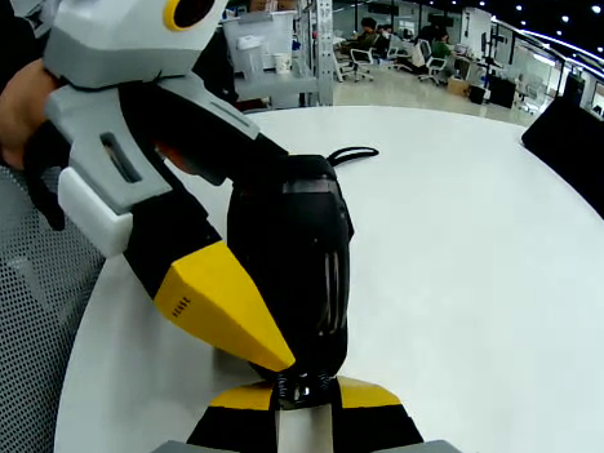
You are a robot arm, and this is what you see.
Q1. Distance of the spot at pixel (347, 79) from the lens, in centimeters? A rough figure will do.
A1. 387 centimeters

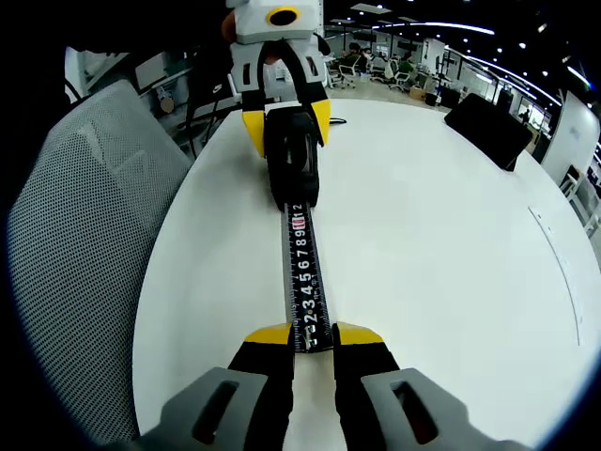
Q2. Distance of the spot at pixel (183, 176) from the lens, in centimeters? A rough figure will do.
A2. 26 centimeters

